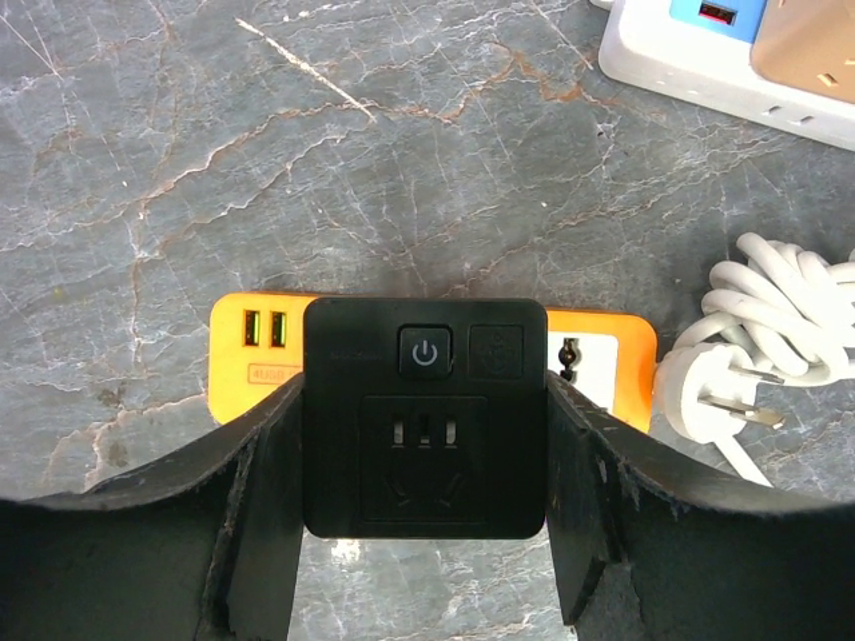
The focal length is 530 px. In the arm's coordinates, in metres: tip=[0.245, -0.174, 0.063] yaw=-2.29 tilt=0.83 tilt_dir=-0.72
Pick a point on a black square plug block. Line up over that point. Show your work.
Black square plug block: pixel (425, 414)
Where the gripper would land: (429, 387)
Gap right in the picture ≈ -0.001 m
Gap up in the picture ≈ -0.002 m
Picture right, in the arm's axes = (cos(yaw), sin(yaw)) = (cos(-2.29), sin(-2.29)) = (-0.659, -0.752)
Picture up, in the arm's axes = (-sin(yaw), cos(yaw)) = (0.752, -0.659)
Move = gap right × picture right + gap up × picture up = -0.001 × (-0.659, -0.752) + (-0.002) × (0.752, -0.659) = (-0.001, 0.002) m
New position = tip + move = (0.245, -0.174) + (-0.001, 0.002) = (0.244, -0.172) m
Distance to move = √((-0.001)² + 0.002²) = 0.002 m
Lined up before moving (within 0.02 m)? 0.002 < 0.02, so yes
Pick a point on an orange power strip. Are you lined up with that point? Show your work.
Orange power strip: pixel (254, 341)
Where the gripper would land: (429, 387)
Gap right in the picture ≈ -0.062 m
Gap up in the picture ≈ 0.011 m
Picture right, in the arm's axes = (cos(yaw), sin(yaw)) = (cos(-2.29), sin(-2.29)) = (-0.659, -0.752)
Picture up, in the arm's axes = (-sin(yaw), cos(yaw)) = (0.752, -0.659)
Move = gap right × picture right + gap up × picture up = -0.062 × (-0.659, -0.752) + 0.011 × (0.752, -0.659) = (0.049, 0.039) m
New position = tip + move = (0.245, -0.174) + (0.049, 0.039) = (0.294, -0.135) m
Distance to move = √(0.049² + 0.039²) = 0.063 m
Lined up (within 0.02 m)? 0.063 ≥ 0.02, so no
